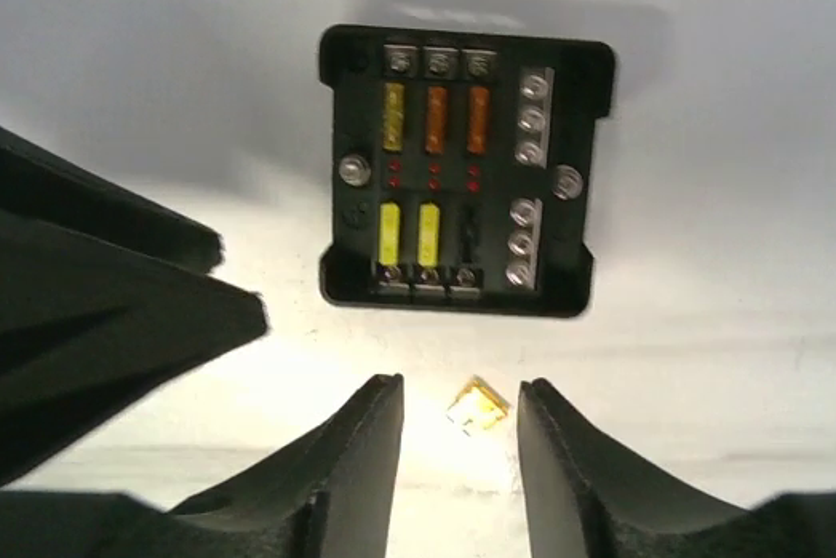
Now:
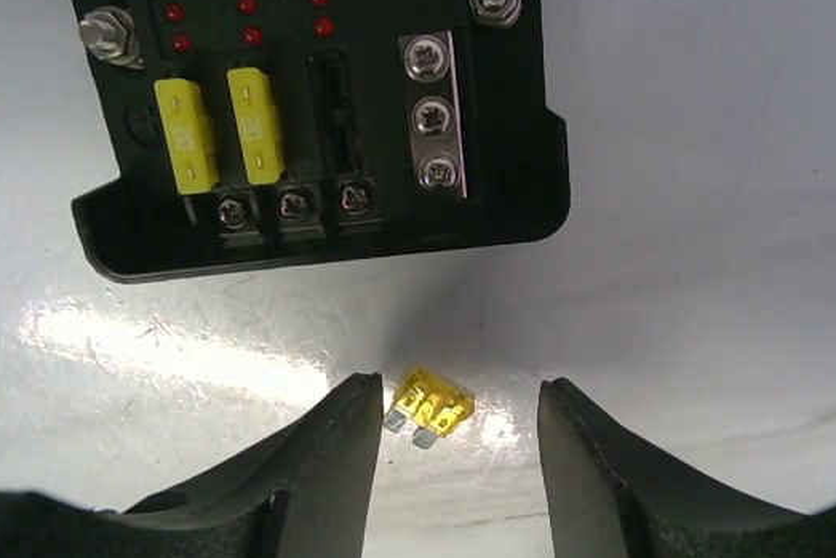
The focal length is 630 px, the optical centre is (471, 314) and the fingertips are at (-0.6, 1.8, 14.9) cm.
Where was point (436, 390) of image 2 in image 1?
[484, 396]
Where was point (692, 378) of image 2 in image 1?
[647, 416]
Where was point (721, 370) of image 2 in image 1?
[666, 414]
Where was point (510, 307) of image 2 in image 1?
[541, 353]
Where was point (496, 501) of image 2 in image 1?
[506, 478]
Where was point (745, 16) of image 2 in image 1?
[710, 207]
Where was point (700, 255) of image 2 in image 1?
[662, 340]
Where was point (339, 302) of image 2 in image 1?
[448, 336]
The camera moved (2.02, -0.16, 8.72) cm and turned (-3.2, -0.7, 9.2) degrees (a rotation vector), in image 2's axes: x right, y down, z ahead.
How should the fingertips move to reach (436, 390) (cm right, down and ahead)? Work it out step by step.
Match in image 1: (484, 396)
Lens distortion: small
Corrected for the turn = (484, 396) rotated by (3.2, 0.7, -9.2) degrees = (502, 357)
Shift in x = 502 - 436 = 66 px
Pixels from centre = 502 - 471 = 31 px
Depth = (focal length * move right - pixels from centre * move ahead) / shift = (630 * 2.02 - 31 * 8.72) / 66 = (1272.6 - 270.32) / 66 = 1002.28 / 66 = 15.2 cm
Right of the camera = (x - centre x) * depth / focal length = (436 - 471) * 15.2 / 630 = -0.8 cm
Down from the camera = (y - centre y) * depth / focal length = (390 - 314) * 15.2 / 630 = 1.8 cm
Offset = (right, down, depth) - fingertips = (-0.8, 1.8, 15.2) - (-0.6, 1.8, 14.9) = (-0.2, 0.0, 0.3) cm
If I closed now, would that point be between the fingertips? yes
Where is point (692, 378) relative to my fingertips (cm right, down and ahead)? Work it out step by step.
Match in image 1: (647, 416)
Lens distortion: small
Corrected for the turn = (647, 416) rotated by (3.2, 0.7, -9.2) degrees = (665, 351)
Shift in x = 665 - 692 = -27 px
Pixels from centre = 665 - 471 = 194 px
Depth = (focal length * move right - pixels from centre * move ahead) / shift = (630 * 2.02 - 194 * 8.72) / (-27) = (1272.6 - 1691.68) / (-27) = -419.08 / (-27) = 15.5 cm
Right of the camera = (x - centre x) * depth / focal length = (692 - 471) * 15.5 / 630 = 5.4 cm
Down from the camera = (y - centre y) * depth / focal length = (378 - 314) * 15.5 / 630 = 1.6 cm
Offset = (right, down, depth) - fingertips = (5.4, 1.6, 15.5) - (-0.6, 1.8, 14.9) = (6.0, -0.2, 0.6) cm
If I closed now, would that point be between the fingertips? no
